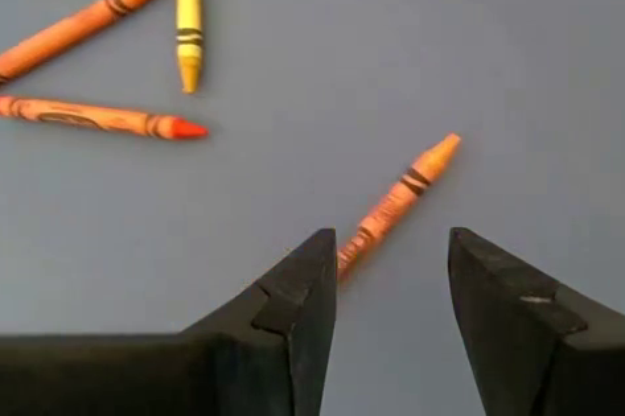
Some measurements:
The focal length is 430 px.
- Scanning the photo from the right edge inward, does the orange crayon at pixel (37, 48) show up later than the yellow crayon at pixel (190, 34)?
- yes
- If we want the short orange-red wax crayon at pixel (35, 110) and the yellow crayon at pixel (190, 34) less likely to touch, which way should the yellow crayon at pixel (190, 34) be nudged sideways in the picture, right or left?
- right
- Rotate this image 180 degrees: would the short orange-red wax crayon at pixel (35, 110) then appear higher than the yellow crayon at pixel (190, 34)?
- yes
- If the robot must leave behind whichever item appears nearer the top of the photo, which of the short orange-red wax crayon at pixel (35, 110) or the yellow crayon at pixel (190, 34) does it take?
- the short orange-red wax crayon
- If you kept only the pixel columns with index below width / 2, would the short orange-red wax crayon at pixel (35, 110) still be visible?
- yes
